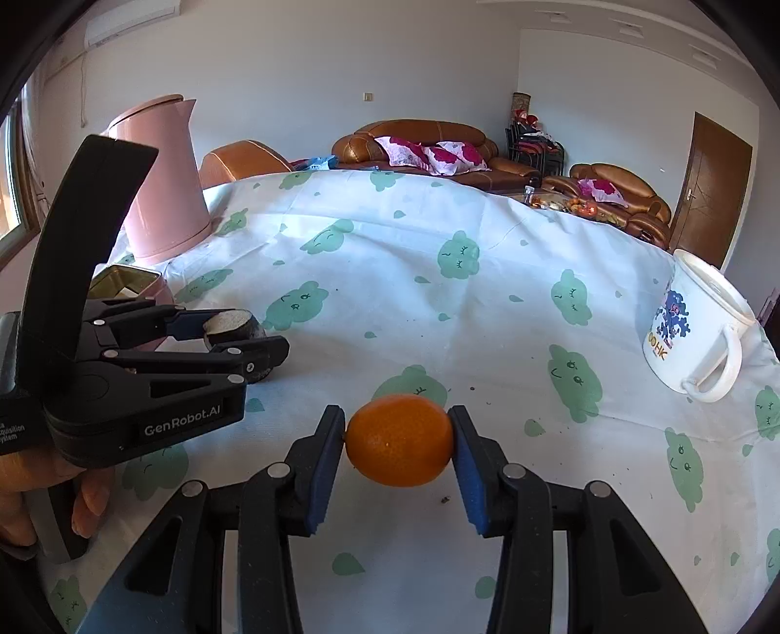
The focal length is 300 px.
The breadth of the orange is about four centimetres.
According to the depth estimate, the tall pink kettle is twenty-nine centimetres from the camera.
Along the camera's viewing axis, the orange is ten centimetres out.
